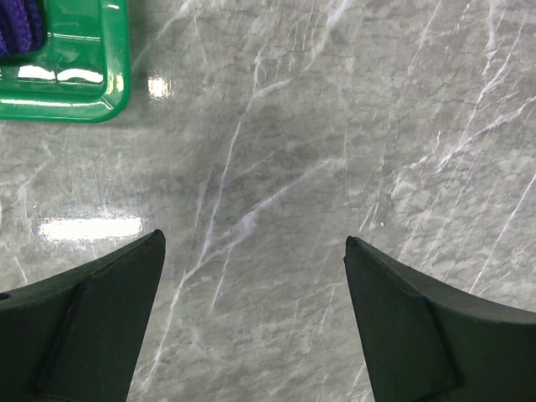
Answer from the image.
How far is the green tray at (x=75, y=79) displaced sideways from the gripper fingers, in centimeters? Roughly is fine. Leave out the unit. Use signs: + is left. 11
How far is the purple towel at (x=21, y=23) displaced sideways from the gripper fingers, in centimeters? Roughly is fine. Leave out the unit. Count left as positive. 13
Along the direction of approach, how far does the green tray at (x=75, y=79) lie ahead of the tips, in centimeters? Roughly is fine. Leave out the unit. 10
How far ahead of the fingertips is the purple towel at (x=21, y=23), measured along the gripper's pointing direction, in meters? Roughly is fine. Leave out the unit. 0.10
